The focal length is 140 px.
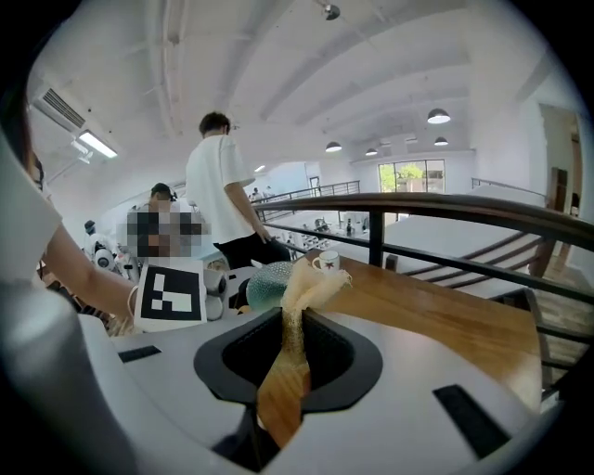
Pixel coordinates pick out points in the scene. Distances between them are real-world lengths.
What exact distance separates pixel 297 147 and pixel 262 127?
1.255 metres

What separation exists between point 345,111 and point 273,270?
482.3 centimetres

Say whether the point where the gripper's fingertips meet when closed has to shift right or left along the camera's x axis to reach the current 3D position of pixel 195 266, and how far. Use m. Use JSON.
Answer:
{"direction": "left", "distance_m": 0.098}

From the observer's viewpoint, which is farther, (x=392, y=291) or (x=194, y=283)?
(x=392, y=291)

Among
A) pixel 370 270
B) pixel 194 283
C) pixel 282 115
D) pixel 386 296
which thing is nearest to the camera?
pixel 194 283

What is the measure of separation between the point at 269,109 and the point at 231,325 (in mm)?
4413

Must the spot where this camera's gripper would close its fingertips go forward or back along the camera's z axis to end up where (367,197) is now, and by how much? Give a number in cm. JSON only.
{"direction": "forward", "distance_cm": 40.9}

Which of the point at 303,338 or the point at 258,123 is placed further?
the point at 258,123

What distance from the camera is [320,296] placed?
0.101 meters

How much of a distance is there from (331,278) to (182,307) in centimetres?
13.0

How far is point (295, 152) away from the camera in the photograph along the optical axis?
4136 millimetres

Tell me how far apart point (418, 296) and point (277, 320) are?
475 millimetres

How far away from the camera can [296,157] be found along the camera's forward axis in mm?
4219

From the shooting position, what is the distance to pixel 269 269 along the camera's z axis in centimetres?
16.1

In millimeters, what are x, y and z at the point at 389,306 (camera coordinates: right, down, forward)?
(277, 200, 338)

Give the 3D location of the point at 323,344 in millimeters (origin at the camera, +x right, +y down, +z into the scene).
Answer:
(17, 63, 70)

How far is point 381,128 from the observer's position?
11.446 feet

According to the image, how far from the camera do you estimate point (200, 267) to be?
0.135 meters

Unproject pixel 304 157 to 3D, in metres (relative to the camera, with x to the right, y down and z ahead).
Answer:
(0.365, -2.700, 4.308)

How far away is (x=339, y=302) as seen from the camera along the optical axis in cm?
40.9

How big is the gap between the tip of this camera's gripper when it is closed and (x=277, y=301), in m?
0.042

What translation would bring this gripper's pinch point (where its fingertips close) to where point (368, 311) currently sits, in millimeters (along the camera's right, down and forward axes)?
(221, 157, 241)

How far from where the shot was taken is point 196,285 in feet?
0.388

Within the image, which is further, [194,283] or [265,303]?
[265,303]

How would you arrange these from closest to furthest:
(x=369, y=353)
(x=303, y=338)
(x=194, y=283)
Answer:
(x=369, y=353) → (x=303, y=338) → (x=194, y=283)

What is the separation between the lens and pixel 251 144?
11.567 ft

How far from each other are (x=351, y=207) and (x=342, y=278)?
1.822ft
